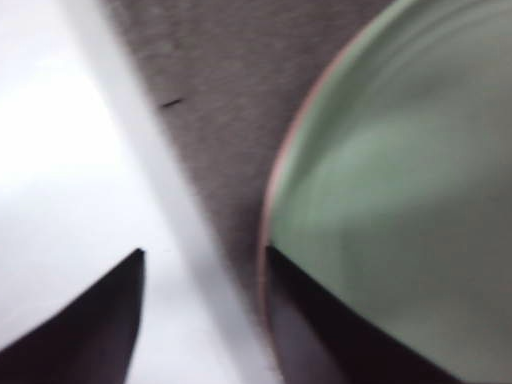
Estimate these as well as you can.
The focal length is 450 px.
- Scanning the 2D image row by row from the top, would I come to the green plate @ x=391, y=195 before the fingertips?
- yes
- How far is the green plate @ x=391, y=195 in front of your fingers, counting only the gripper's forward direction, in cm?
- 4.5 cm
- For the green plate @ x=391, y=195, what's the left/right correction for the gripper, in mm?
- right: 68 mm
